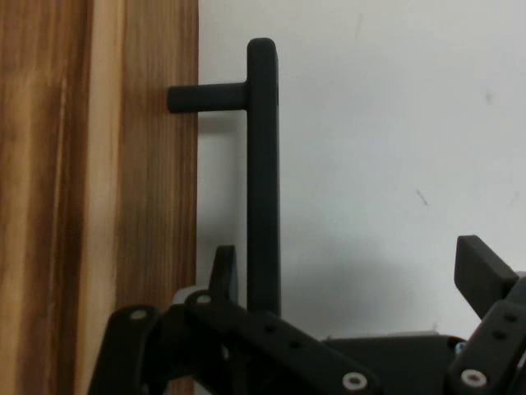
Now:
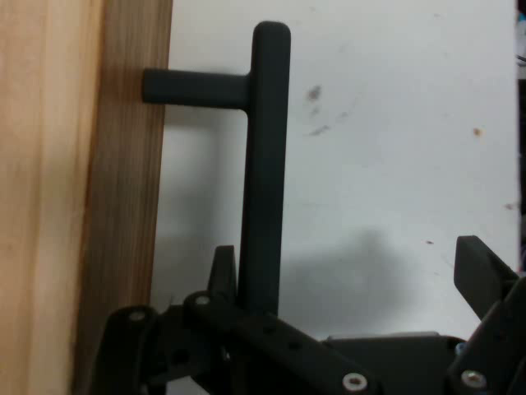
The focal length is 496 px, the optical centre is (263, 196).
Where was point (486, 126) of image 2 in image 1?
out of view
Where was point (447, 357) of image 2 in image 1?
on the gripper
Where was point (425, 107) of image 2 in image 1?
out of view
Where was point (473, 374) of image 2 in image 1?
on the gripper
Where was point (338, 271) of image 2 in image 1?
out of view
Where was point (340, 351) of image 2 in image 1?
on the gripper
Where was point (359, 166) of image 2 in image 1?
out of view
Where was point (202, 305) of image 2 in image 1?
on the gripper
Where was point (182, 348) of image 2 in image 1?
moved
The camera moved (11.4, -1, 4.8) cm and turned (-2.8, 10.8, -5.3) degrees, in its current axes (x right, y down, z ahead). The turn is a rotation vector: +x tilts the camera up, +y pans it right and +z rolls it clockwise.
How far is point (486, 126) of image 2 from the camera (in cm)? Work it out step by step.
Same point in image 1: out of view, so can't triangulate
Depth by eye ≈ 25.7 cm
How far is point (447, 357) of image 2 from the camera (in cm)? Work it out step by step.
Same point in image 1: it moves with the camera, so can't triangulate
Depth by eye ≈ 10.9 cm
